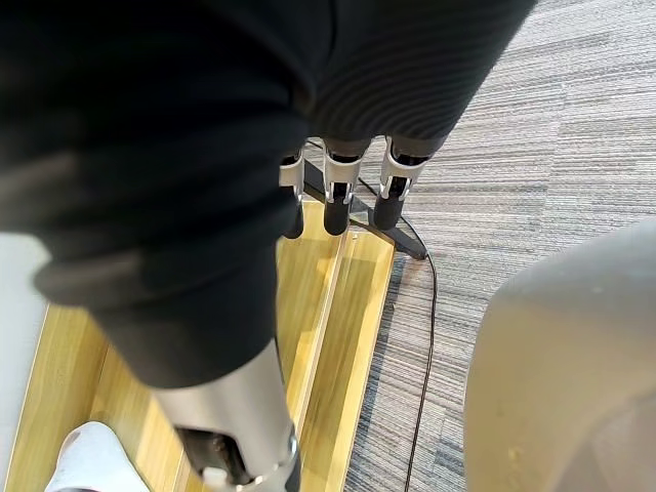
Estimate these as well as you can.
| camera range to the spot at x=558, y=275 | 3.6 inches. |
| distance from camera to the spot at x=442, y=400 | 21.0 inches. |
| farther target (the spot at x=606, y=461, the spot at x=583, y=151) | The spot at x=583, y=151. |
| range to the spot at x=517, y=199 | 20.4 inches. |
